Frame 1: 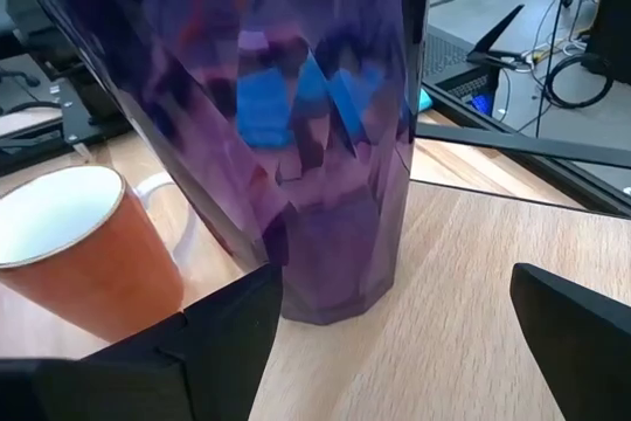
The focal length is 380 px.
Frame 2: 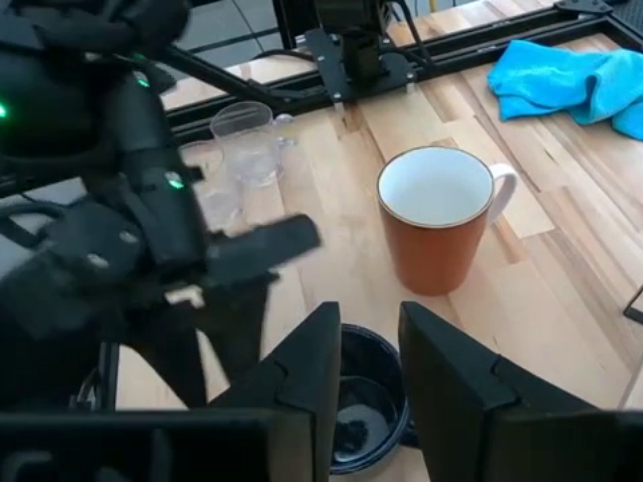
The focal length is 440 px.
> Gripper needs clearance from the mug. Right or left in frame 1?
right
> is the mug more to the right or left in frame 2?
right
